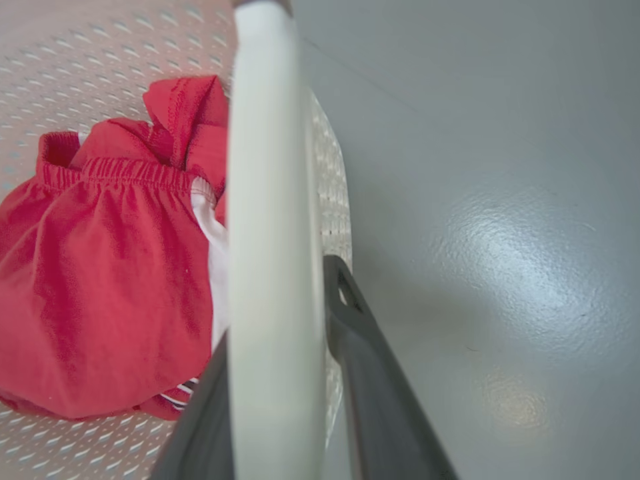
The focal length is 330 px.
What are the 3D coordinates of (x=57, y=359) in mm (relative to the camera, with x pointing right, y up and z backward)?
(-109, -50, -124)

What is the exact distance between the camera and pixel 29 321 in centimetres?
12.6

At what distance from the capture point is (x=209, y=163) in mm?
156

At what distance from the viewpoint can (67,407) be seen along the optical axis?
130 mm

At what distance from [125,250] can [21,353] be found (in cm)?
6.2

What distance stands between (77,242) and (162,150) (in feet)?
0.195

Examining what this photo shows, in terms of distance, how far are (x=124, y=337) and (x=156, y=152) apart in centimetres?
9.0

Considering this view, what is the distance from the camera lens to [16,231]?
6.45 inches

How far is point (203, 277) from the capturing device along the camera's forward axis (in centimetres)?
14.9

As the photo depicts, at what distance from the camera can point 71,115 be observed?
0.167 m

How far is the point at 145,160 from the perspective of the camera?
0.491 feet

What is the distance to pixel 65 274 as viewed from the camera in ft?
0.441

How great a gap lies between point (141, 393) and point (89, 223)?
0.263ft

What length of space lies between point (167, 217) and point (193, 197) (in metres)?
0.015

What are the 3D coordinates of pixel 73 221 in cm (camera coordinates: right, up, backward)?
(-11.4, 0.9, -13.9)

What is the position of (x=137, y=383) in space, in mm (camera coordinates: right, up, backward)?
(-78, -62, -134)

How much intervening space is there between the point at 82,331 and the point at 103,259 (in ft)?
0.106

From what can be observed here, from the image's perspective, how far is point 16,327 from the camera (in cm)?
12.8
